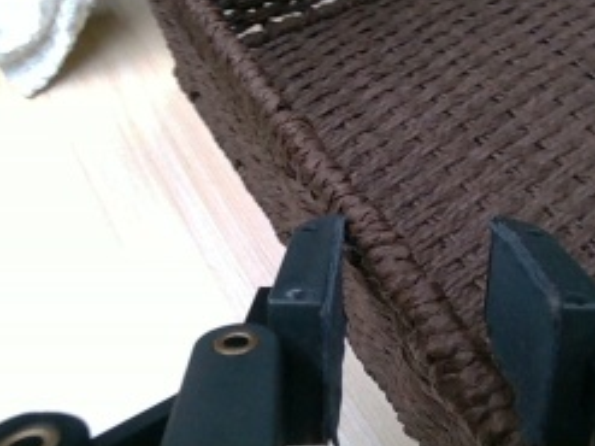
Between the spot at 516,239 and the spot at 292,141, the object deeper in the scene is the spot at 292,141.
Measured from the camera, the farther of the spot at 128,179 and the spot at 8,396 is the spot at 128,179.
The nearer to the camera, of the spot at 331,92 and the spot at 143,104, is the spot at 331,92.
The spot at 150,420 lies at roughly 0.067 m from the camera.
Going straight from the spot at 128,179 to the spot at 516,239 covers 0.224 m.
